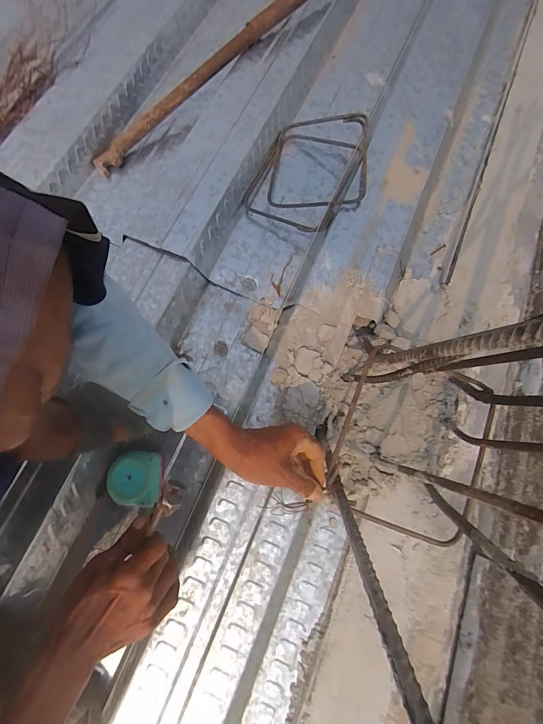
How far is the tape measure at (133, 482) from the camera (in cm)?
48.9
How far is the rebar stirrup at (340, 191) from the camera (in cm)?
62.9
